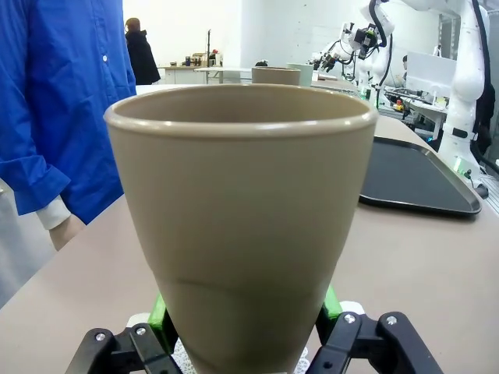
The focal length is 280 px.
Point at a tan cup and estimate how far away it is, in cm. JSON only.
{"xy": [273, 75], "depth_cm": 43.4}
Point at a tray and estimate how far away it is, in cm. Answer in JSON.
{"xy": [408, 178], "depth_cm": 44.8}
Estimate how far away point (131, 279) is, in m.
0.236
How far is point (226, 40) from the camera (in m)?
3.655
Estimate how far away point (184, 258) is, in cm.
6.4
